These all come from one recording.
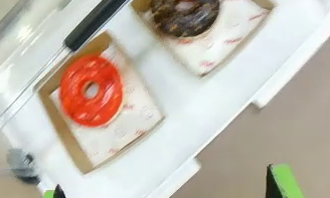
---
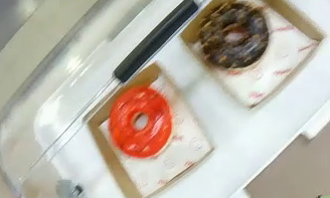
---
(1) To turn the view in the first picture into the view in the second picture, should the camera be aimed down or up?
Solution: up
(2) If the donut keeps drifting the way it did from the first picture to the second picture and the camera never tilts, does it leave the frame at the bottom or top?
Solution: bottom
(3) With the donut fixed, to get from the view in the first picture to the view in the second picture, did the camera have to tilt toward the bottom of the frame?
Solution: no
